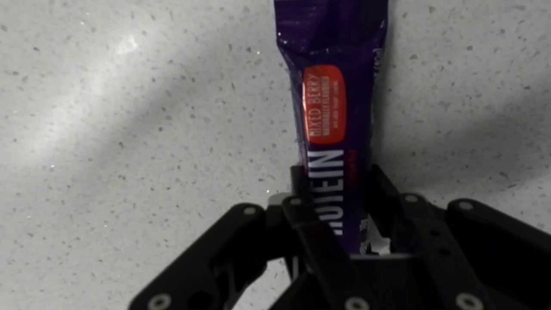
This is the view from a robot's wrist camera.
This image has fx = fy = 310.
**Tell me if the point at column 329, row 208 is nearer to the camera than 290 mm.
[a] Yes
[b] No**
a

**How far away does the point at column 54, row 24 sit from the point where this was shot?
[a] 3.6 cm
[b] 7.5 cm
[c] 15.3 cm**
c

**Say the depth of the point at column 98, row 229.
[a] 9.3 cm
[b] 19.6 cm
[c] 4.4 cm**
b

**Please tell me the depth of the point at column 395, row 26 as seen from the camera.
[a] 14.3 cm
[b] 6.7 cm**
a

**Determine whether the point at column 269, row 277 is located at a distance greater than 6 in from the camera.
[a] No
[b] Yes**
b

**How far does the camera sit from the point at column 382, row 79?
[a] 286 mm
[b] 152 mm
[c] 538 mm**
b

